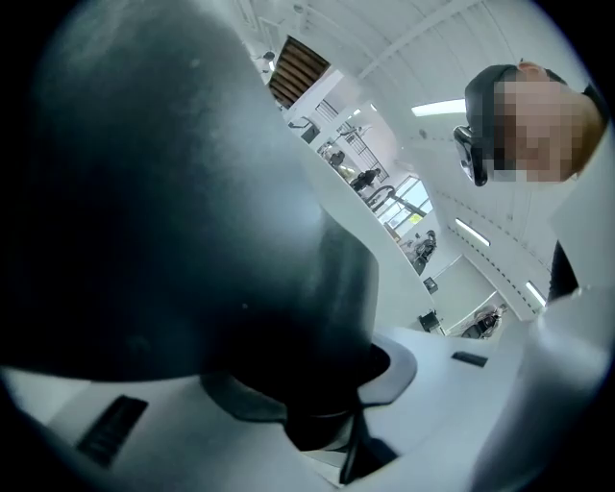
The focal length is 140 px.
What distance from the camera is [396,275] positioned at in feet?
1.966

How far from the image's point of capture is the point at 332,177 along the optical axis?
0.894 metres

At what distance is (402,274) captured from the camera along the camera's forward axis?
59.2 cm

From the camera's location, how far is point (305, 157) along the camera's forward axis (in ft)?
2.803
